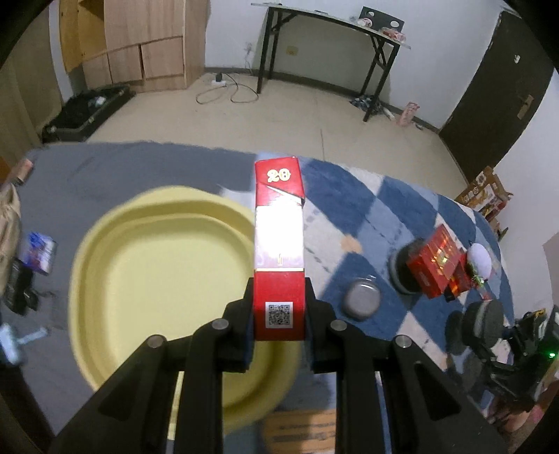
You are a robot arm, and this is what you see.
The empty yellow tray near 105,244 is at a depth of 195 mm.
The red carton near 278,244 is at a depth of 103 mm.
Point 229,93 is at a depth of 1253 mm.
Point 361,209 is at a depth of 283 mm.
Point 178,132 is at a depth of 986 mm.
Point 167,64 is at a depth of 1014 mm.
